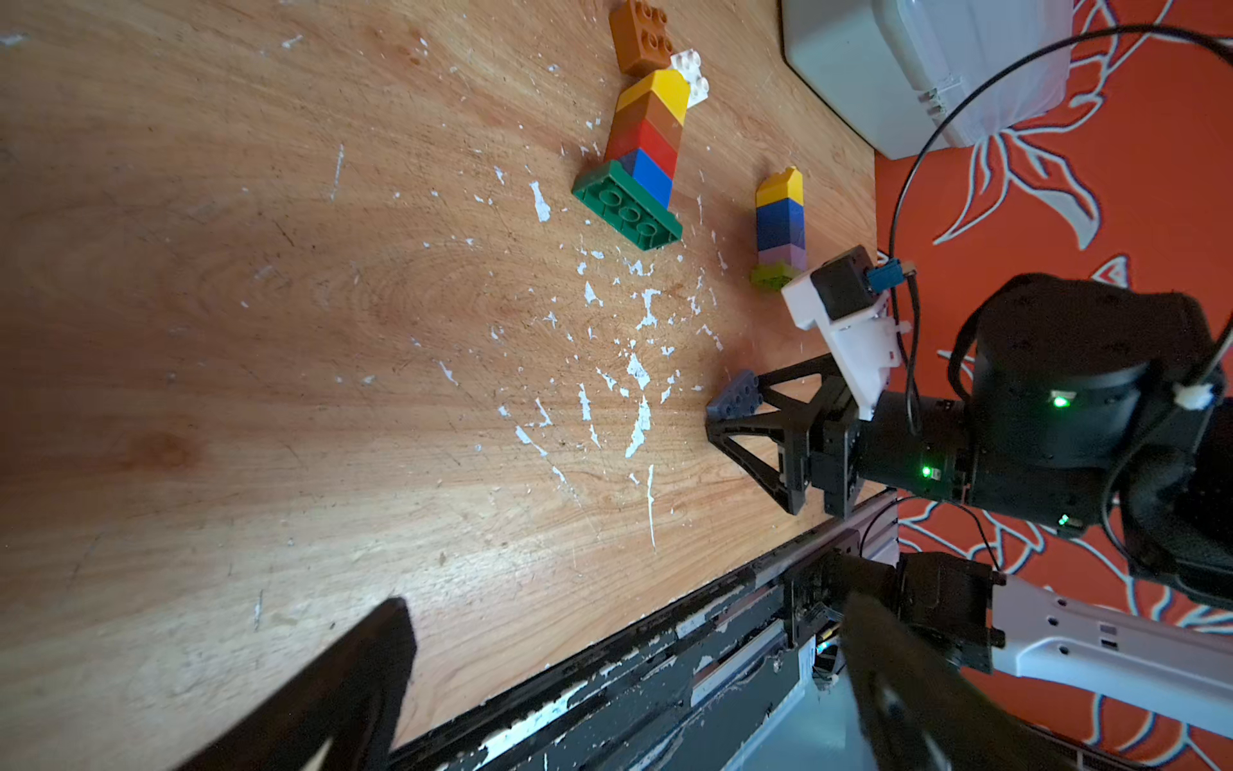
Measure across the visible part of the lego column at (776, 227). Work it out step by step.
Actual size ≈ 4.1 cm
Endpoints: (757, 226), (804, 230)
Size in pixels = √((804 - 757)² + (230 - 226)²) = 47 px
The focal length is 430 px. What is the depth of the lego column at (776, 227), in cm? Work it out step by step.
Depth = focal length × actual size / size in pixels = 430 × 4.1 / 47 = 37.5 cm
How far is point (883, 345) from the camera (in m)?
0.252
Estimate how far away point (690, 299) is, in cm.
32.0
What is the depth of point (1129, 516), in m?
0.194
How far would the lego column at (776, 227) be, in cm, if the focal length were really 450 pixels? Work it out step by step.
Depth = focal length × actual size / size in pixels = 450 × 4.1 / 47 = 39.3 cm
